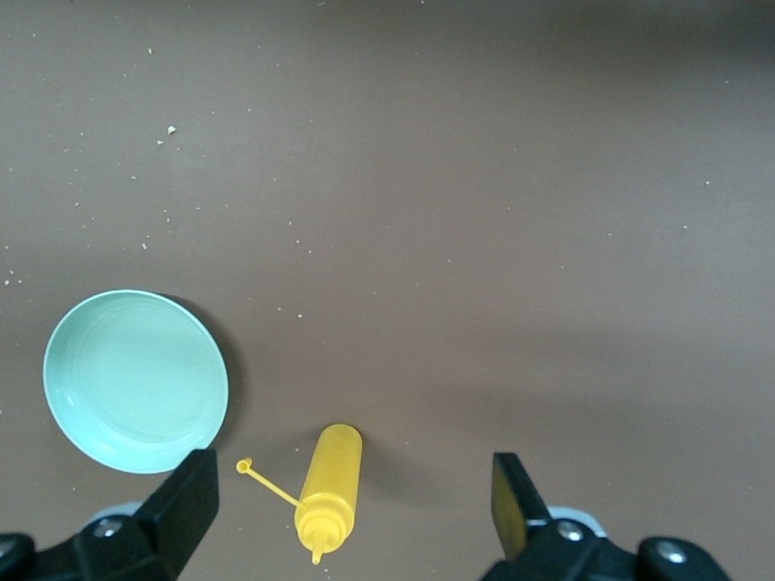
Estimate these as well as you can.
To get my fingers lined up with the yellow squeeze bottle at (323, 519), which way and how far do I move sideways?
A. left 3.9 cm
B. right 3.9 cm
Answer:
A
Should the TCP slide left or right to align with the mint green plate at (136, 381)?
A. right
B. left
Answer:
B
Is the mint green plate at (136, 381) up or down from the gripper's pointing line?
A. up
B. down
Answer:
B
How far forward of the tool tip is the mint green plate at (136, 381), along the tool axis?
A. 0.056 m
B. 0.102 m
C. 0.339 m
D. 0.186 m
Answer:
C
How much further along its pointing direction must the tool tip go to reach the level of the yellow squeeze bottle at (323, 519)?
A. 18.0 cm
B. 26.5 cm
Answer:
A
